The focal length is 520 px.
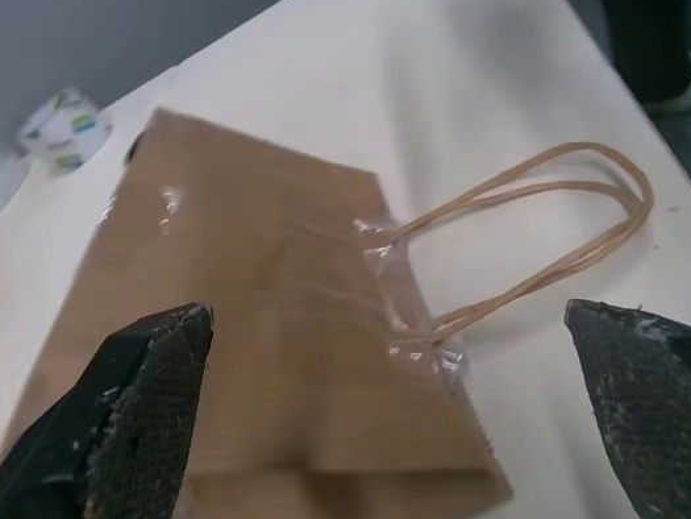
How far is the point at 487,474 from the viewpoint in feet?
0.540

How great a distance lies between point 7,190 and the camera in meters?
0.651

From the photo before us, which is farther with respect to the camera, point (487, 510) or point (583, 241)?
point (583, 241)

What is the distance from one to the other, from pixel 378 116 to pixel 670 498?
0.297 m

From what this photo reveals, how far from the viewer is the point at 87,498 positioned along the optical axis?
56 millimetres

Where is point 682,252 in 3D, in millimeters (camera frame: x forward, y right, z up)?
(183, 120, 3)

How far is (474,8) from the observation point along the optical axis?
0.361 m

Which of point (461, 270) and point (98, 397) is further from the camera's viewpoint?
point (461, 270)

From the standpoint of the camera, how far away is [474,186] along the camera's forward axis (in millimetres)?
257

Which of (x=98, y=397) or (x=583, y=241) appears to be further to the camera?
(x=583, y=241)

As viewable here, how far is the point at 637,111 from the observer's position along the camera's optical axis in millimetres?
232

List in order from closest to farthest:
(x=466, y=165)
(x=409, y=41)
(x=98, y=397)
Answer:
(x=98, y=397) < (x=466, y=165) < (x=409, y=41)

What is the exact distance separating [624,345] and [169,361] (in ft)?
0.235

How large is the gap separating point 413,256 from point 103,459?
0.651 feet

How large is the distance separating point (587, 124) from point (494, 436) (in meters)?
0.155

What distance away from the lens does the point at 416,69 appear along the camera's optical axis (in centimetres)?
35.1

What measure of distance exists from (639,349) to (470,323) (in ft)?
0.419

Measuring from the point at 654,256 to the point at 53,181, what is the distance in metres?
0.623

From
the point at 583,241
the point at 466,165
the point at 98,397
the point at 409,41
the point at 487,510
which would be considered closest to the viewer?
the point at 98,397

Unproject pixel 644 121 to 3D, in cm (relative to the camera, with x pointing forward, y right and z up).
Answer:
(22.7, 13.1, 6.1)

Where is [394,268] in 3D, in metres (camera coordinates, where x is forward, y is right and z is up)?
(0.238, 0.022, -0.004)

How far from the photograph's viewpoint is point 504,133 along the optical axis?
0.268 meters

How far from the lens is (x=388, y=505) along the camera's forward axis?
0.162m
